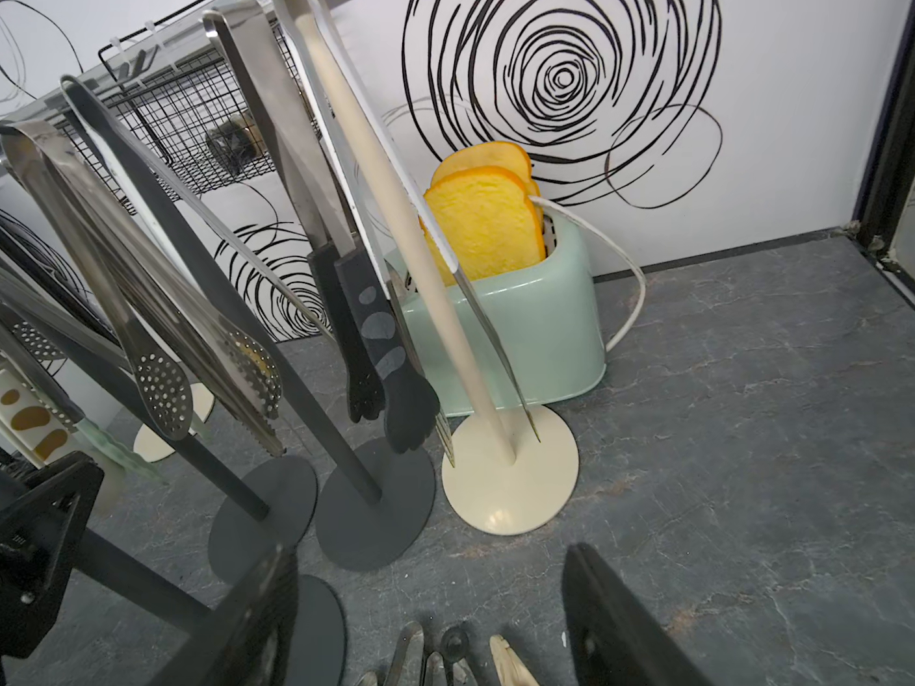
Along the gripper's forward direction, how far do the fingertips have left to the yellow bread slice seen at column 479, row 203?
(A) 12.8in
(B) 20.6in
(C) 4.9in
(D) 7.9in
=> A
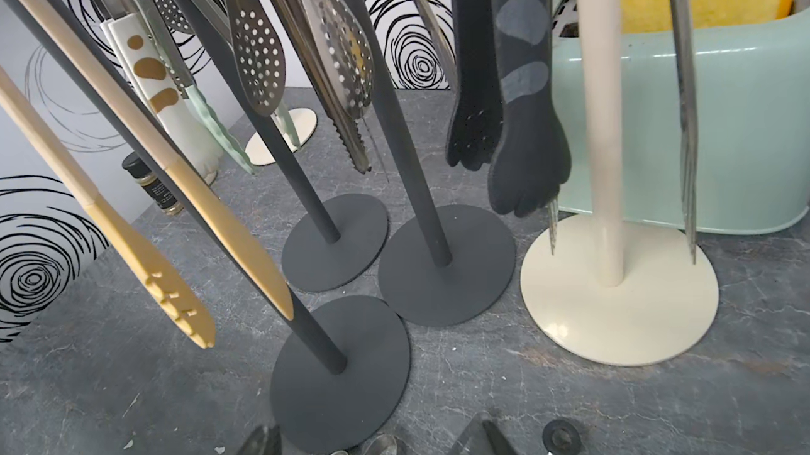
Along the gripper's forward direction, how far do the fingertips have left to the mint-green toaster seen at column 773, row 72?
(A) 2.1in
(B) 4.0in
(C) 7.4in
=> C
